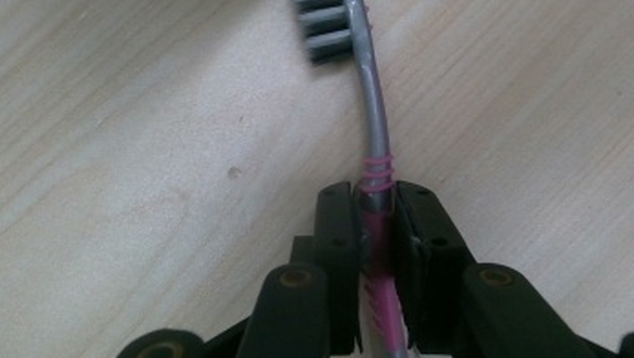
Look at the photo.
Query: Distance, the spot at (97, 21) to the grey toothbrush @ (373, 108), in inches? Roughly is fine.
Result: 3 inches
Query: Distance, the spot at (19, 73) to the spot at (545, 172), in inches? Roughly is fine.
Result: 6 inches
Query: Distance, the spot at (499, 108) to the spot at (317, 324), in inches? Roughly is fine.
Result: 3 inches
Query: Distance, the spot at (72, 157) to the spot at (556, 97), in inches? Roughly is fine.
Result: 5 inches
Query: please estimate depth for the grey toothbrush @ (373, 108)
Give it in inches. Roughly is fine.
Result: 4 inches
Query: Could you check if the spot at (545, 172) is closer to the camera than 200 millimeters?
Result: yep
